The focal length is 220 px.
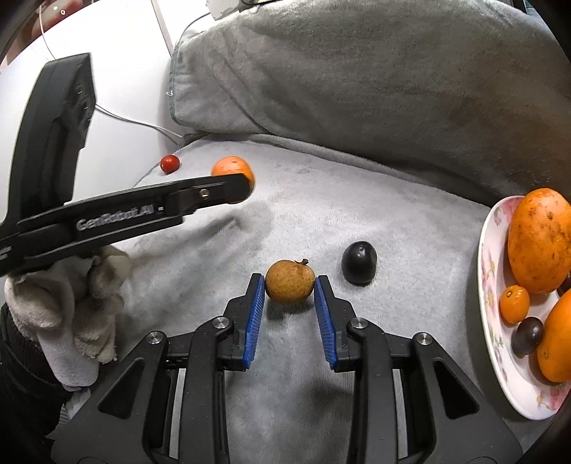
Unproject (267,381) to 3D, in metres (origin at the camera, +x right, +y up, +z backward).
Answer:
(-0.011, -0.091, -0.104)

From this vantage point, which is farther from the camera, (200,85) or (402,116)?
(200,85)

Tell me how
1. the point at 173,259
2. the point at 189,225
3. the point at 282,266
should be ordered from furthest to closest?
1. the point at 189,225
2. the point at 173,259
3. the point at 282,266

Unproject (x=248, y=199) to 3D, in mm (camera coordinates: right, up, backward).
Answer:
(-38, 26, -217)

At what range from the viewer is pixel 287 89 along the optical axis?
0.208 meters

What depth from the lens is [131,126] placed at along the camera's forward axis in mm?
288

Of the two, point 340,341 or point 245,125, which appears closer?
point 340,341

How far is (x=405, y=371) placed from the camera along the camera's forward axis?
2.38 inches

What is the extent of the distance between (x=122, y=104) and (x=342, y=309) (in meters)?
0.426

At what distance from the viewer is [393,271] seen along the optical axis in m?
0.133

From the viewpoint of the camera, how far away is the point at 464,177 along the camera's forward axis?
0.151 metres

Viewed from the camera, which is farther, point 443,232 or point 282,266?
point 443,232

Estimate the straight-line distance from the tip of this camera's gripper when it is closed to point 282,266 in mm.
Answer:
17

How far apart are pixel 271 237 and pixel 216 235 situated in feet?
0.175

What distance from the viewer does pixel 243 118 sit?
0.967 ft

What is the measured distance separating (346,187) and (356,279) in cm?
9.6

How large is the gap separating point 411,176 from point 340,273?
129mm

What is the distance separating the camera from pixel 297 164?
239 mm

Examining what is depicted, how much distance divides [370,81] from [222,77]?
0.710 ft

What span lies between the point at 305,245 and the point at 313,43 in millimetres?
180

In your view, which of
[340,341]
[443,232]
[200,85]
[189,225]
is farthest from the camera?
[200,85]

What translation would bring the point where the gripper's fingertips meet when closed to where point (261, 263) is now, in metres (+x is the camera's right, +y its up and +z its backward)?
(-0.020, 0.008, -0.034)

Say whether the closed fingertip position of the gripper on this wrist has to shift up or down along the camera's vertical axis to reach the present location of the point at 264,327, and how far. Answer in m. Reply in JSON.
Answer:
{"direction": "down", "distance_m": 0.029}

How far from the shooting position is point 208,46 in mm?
223

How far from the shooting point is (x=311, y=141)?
0.850 feet

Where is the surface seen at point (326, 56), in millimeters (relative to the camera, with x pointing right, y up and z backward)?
(36, 149, -151)

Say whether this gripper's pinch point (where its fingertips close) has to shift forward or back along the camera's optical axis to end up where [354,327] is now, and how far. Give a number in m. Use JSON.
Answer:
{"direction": "back", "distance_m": 0.054}
